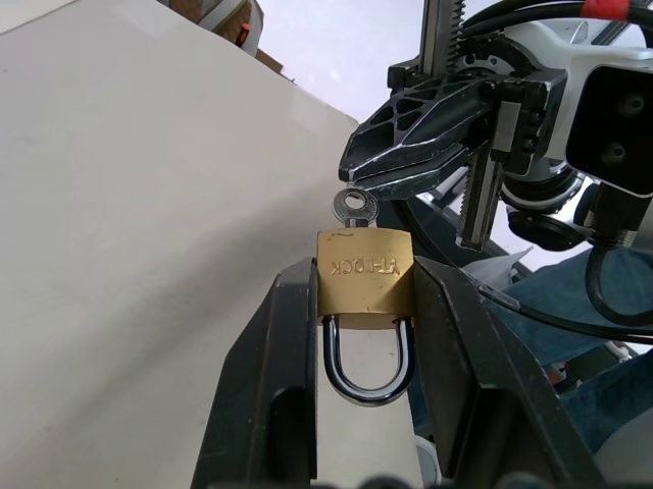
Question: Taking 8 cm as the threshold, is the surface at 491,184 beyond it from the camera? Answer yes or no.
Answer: Yes.

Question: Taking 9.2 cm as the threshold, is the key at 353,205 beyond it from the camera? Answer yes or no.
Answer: Yes.

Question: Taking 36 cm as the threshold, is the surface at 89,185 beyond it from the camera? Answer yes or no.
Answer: No.

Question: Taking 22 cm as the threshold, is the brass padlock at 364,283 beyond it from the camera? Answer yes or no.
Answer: No.

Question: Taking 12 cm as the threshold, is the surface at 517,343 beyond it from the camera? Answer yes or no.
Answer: No.

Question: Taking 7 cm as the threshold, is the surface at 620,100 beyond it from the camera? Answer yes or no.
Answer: Yes.

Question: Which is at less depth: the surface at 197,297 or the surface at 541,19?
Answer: The surface at 541,19.

